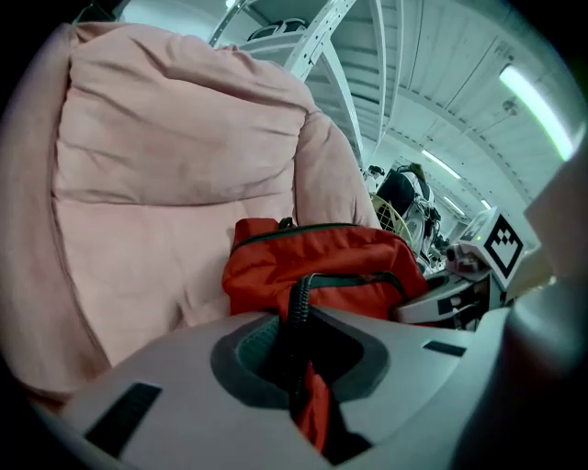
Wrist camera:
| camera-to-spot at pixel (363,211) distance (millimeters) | 276 |
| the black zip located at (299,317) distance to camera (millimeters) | 88 |
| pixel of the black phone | no black phone visible |
